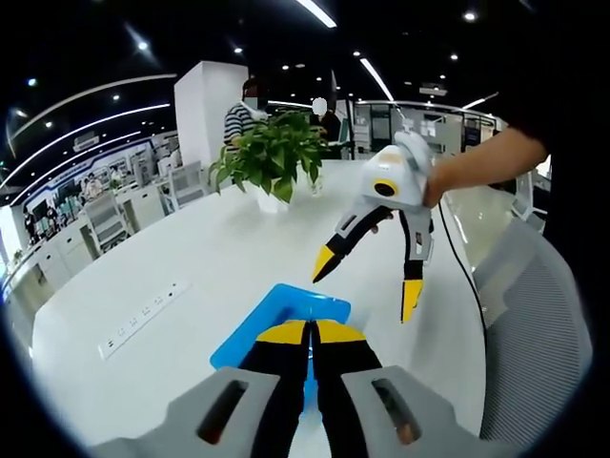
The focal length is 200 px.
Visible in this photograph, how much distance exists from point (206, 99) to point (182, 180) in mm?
1380

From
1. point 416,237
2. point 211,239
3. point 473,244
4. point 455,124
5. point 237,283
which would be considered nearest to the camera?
point 416,237

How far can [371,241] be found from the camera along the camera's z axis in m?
0.492

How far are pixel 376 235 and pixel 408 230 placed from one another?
1.012ft

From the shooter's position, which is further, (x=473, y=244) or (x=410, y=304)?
(x=473, y=244)

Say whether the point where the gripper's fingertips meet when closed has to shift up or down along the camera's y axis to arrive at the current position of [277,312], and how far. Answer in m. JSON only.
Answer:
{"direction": "down", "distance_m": 0.074}

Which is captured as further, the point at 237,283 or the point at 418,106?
the point at 418,106

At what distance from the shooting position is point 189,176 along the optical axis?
7.172ft

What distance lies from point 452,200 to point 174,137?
639.4cm

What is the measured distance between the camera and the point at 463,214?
2456 millimetres

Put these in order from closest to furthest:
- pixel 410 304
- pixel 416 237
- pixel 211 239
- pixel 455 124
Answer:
1. pixel 410 304
2. pixel 416 237
3. pixel 211 239
4. pixel 455 124

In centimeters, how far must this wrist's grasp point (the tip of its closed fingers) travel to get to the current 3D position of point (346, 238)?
15.4

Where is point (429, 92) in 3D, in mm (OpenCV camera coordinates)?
(3242, -3705, 3743)

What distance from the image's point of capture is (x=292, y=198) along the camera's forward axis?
836mm

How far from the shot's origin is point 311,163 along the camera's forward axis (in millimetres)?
601

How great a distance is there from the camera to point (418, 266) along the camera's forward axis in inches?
7.86

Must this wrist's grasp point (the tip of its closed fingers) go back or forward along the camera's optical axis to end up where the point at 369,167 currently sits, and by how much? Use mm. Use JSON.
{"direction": "forward", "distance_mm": 81}

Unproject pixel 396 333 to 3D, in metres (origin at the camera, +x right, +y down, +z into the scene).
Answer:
(0.133, 0.156, 0.254)

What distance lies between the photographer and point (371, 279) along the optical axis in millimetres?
372

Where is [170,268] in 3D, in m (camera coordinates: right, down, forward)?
(-0.371, 0.103, 0.439)

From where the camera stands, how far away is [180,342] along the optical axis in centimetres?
25.0

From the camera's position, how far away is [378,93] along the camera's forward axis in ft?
14.925

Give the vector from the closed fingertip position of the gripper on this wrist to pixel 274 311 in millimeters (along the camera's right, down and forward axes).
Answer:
(-58, 69, 178)

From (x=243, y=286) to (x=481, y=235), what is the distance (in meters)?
2.828

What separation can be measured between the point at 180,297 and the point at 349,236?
36.3cm

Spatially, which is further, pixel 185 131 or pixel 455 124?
pixel 455 124

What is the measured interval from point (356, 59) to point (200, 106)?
10.392ft
